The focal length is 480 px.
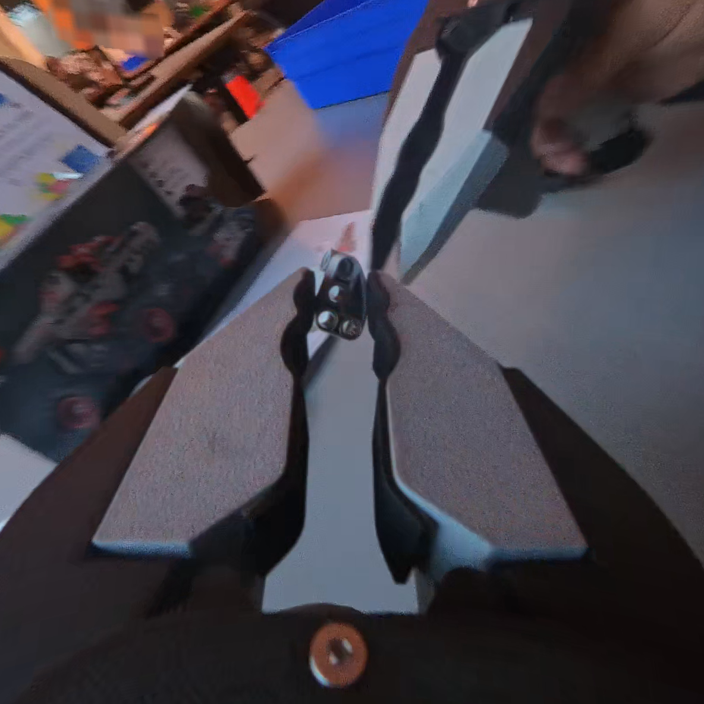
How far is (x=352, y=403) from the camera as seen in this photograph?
276mm

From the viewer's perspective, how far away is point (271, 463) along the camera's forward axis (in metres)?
0.076

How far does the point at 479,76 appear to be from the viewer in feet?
0.571

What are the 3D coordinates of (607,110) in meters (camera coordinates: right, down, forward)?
(0.122, -0.116, 0.224)

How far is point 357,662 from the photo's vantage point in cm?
5.3

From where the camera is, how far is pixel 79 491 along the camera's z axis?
2.82 inches

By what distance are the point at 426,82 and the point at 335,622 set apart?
0.691 ft

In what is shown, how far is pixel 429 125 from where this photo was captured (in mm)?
203

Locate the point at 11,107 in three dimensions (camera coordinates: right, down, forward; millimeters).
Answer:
(-341, -245, 455)

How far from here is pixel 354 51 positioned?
555 mm

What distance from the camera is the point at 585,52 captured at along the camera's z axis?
188 millimetres

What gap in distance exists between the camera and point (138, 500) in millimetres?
70

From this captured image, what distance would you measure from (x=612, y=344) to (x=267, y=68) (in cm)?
504.1

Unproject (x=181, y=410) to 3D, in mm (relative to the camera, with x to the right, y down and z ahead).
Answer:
(-30, 10, 85)
